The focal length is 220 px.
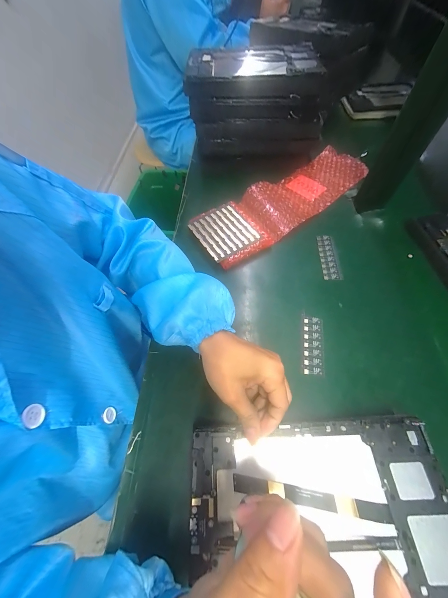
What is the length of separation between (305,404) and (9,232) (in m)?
0.327

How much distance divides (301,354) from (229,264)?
6.96 inches

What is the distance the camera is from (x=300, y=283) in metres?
0.347

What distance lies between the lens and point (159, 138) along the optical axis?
92.1 centimetres

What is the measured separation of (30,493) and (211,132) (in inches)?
23.43

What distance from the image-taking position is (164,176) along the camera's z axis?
2.535 feet

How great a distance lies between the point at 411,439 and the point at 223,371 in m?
0.205

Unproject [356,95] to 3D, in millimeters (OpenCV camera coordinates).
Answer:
(382, -585, 626)

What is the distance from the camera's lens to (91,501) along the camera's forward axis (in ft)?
0.931

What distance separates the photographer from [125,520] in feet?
0.730

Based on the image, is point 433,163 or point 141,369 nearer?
point 141,369

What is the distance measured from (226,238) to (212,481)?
0.328 m

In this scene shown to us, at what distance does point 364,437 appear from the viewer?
224mm

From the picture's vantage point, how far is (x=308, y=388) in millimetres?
269

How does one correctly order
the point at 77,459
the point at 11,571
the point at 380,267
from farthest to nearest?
the point at 380,267, the point at 77,459, the point at 11,571

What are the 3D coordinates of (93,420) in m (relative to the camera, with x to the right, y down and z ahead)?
(-0.159, 0.147, 0.264)

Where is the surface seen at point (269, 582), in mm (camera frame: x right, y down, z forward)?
(18, 115, 88)

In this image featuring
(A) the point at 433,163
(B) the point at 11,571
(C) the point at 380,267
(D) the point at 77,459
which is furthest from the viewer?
(A) the point at 433,163

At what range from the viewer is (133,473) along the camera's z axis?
0.791 feet

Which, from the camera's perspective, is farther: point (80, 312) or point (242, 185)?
point (242, 185)

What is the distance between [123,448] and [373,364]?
370 mm

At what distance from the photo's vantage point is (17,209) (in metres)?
0.170

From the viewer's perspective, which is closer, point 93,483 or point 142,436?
point 142,436
